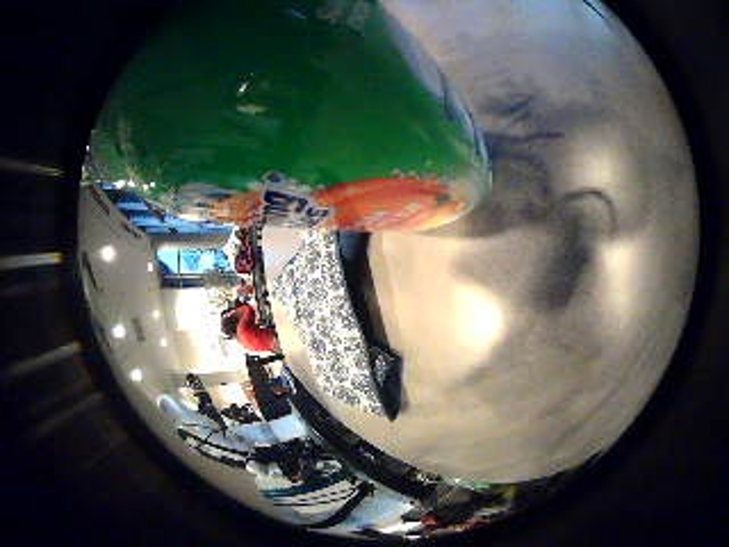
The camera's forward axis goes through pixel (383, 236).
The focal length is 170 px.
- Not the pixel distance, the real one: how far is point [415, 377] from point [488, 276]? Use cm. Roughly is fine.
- About 12cm
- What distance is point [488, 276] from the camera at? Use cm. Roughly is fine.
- About 10cm
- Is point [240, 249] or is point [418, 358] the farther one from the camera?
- Point [240, 249]
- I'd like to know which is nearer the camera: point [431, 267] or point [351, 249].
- Point [431, 267]
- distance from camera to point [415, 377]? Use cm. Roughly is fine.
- About 13cm
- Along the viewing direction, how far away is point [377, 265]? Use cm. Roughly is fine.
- About 17cm
